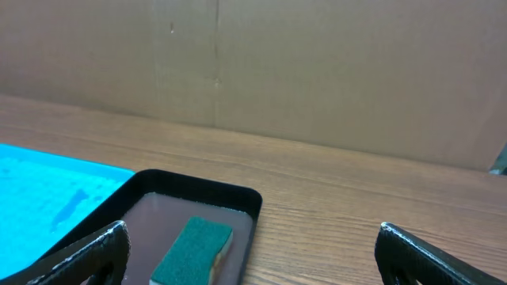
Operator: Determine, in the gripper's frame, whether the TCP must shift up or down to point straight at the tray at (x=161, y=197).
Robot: down
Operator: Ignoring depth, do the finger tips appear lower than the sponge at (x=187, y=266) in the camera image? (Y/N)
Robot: N
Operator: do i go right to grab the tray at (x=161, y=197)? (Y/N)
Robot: N
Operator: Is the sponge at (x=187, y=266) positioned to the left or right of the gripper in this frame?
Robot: left
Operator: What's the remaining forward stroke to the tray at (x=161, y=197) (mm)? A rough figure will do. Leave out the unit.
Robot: 241
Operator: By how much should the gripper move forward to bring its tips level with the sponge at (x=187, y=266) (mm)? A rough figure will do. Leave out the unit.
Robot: 106
